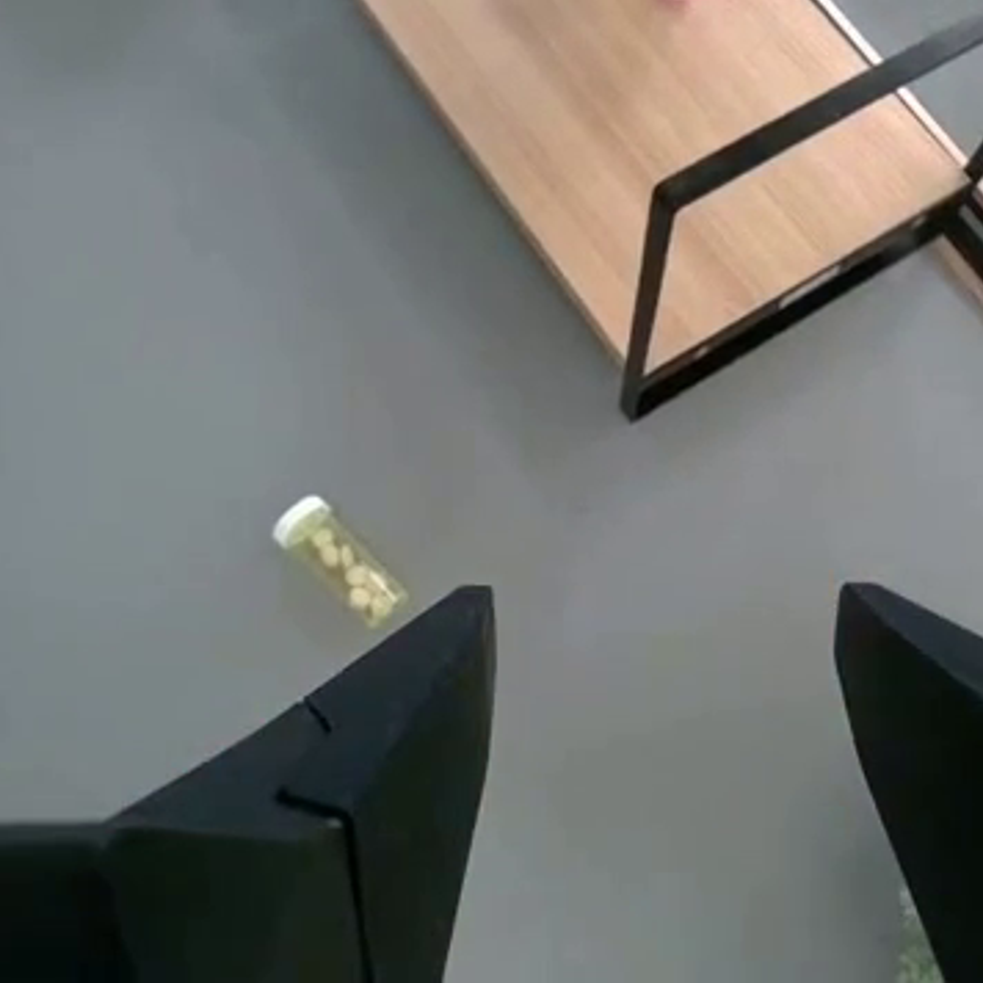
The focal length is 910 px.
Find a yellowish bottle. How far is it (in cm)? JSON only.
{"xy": [316, 539], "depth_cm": 40.0}
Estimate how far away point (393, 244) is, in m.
0.460
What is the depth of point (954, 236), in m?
0.469
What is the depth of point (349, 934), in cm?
6.2
